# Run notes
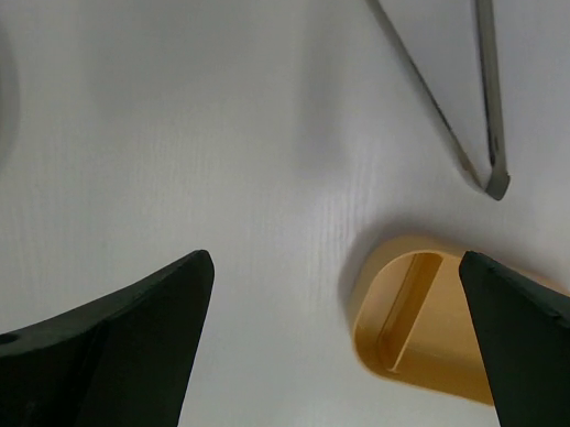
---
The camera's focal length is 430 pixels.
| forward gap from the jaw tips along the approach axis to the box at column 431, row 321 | 7.1 centimeters |
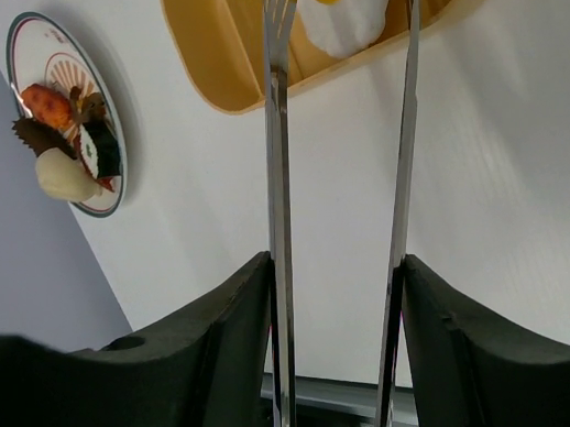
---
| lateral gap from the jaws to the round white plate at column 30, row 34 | left: 30.0 centimeters |
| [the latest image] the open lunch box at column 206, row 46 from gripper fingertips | 18.6 centimeters |
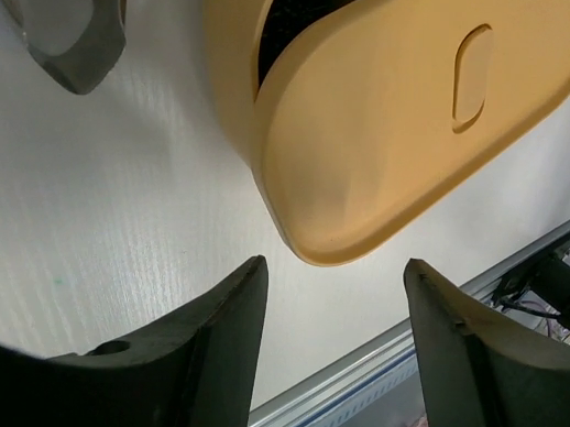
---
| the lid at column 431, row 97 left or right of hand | right |
